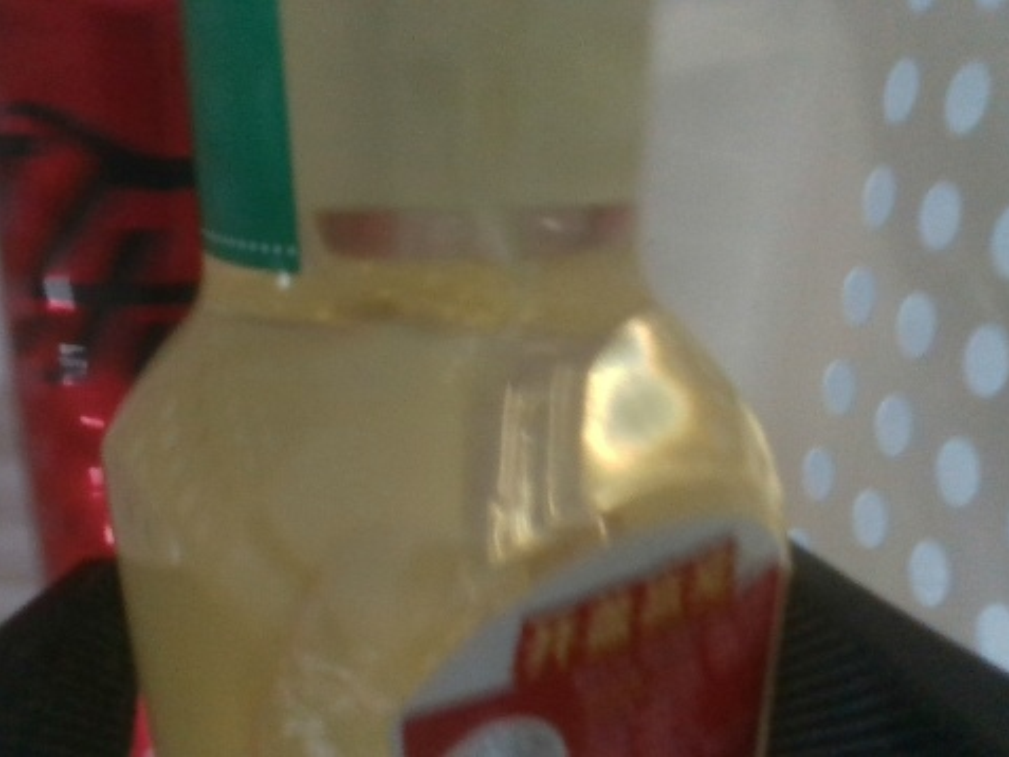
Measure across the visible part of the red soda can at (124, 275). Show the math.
Actual size ≈ 4.1 cm
Endpoints: (4, 288), (200, 268)
Size in pixels = √((200 − 4)² + (288 − 268)²) = 197 px
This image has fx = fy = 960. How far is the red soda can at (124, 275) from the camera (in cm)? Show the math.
Depth = focal length × actual size / size in pixels = 960 × 4.1 / 197 = 20.0 cm
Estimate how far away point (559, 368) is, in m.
0.179
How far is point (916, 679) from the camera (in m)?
0.084
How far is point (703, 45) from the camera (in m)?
0.182
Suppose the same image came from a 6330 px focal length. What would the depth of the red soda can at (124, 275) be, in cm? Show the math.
Depth = focal length × actual size / size in pixels = 6330 × 4.1 / 197 = 131.7 cm
